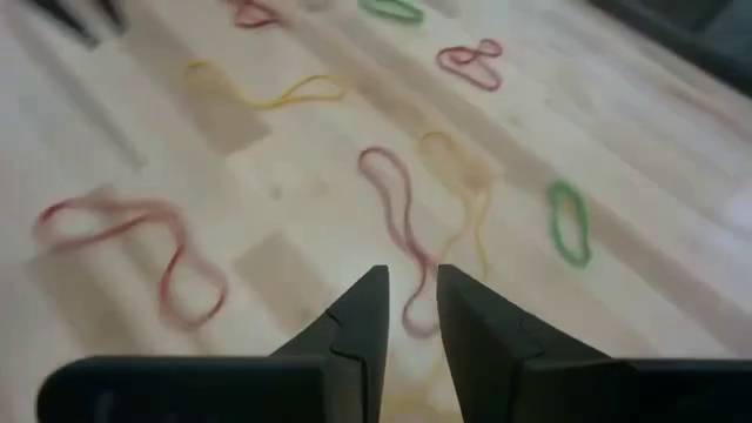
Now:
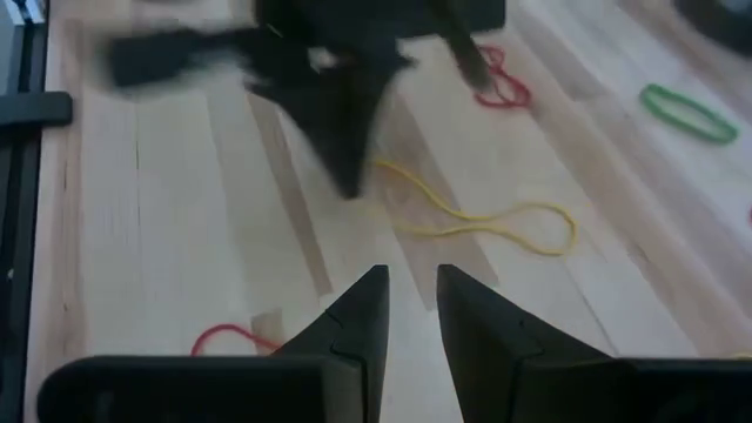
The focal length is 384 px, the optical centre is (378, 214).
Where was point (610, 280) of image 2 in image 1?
[348, 112]
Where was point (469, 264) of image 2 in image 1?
[249, 125]
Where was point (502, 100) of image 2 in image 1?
[255, 20]
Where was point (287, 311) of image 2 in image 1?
[116, 184]
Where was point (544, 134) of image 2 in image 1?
[291, 38]
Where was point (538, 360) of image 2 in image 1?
on the gripper
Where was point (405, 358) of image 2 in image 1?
[214, 187]
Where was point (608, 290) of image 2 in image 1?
[347, 118]
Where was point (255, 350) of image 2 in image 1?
[97, 212]
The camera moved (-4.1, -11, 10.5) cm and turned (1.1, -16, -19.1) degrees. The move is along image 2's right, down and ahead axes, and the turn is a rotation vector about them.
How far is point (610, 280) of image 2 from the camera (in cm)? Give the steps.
Same point in image 1: (348, 112)
Lens distortion: small
Corrected for the turn = (348, 112) rotated by (-1.1, 16, 19.1) degrees = (489, 131)
Parallax in y = 131 - 280 = -149 px
Pixels from centre = 131 - 214 = -83 px
Depth = (focal length * move down - pixels from centre * move ahead) / parallax = (384 * (-11) - (-83) * 10.5) / (-149) = (-4224 - (-871.5)) / (-149) = -3352.5 / (-149) = 22.5 cm
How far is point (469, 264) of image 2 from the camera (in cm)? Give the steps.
Same point in image 1: (249, 125)
Lens distortion: small
Corrected for the turn = (249, 125) rotated by (-1.1, 16, 19.1) degrees = (392, 118)
Parallax in y = 118 - 264 = -146 px
Pixels from centre = 118 - 214 = -96 px
Depth = (focal length * move down - pixels from centre * move ahead) / parallax = (384 * (-11) - (-96) * 10.5) / (-146) = (-4224 - (-1008)) / (-146) = -3216 / (-146) = 22.0 cm
